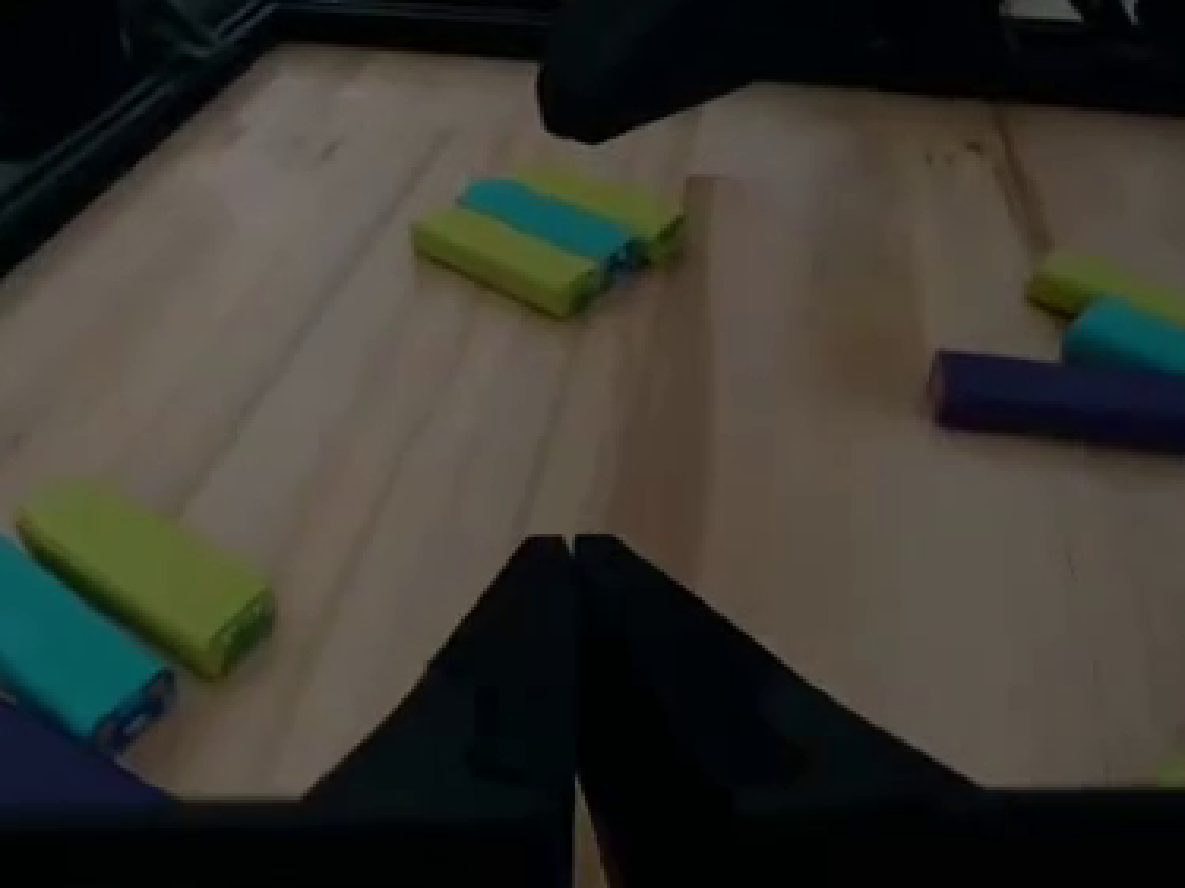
Prompt: Identify the one closer to the camera: the green block at (x=134, y=564) or the purple block at (x=1129, y=409).
Response: The green block

Prompt: How wide does the green block at (x=134, y=564) measure?
Response: Around 0.027 meters

